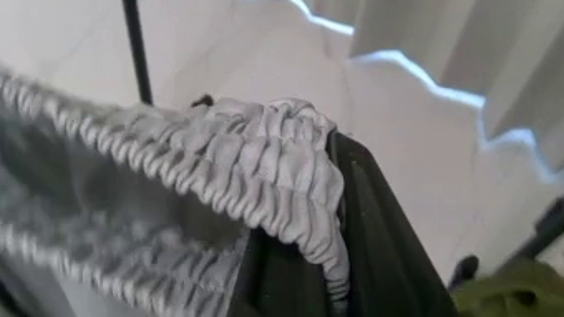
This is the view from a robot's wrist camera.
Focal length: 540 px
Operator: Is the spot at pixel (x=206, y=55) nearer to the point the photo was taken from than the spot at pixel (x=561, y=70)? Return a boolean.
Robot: false
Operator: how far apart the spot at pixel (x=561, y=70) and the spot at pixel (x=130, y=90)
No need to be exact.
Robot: about 1.0 m
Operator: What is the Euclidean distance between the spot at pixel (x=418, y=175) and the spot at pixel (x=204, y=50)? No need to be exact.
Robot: about 0.7 m
